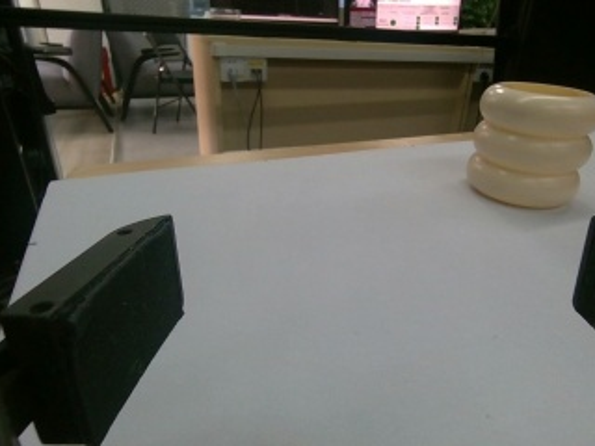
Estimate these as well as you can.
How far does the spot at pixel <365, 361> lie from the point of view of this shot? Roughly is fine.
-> 0.2 metres
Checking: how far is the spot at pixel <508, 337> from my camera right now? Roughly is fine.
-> 0.2 metres
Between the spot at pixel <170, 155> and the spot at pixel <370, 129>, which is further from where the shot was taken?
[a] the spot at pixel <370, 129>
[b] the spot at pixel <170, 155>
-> b
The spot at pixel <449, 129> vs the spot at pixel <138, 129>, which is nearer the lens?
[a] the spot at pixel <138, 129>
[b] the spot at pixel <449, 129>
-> b
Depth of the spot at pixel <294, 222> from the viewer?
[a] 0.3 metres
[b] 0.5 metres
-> a
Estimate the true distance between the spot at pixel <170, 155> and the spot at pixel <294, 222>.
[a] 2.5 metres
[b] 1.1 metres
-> a
